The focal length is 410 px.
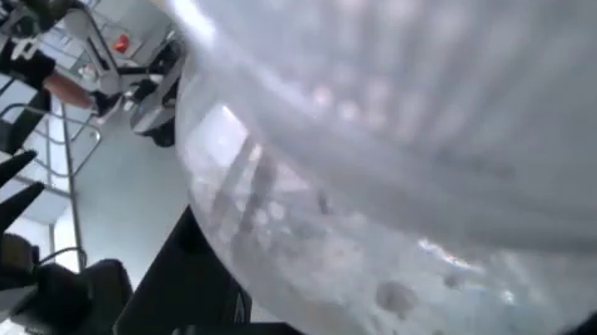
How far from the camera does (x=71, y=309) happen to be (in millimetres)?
575

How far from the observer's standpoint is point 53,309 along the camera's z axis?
560 mm

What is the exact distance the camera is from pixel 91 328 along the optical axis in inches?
22.71

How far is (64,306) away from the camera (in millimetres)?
569
